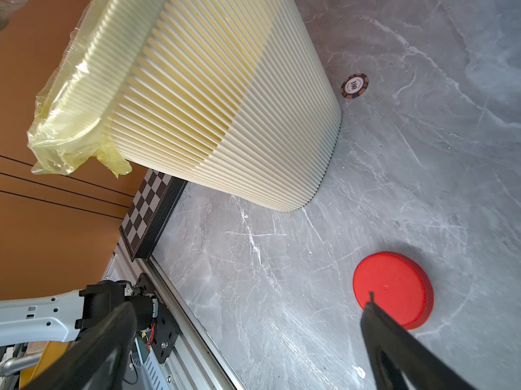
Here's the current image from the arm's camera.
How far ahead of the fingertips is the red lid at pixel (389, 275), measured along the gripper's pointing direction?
0.107 metres

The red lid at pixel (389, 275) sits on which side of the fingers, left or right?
right

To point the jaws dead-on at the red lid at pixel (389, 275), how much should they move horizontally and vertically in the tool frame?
right 0.142 metres, down 0.091 metres

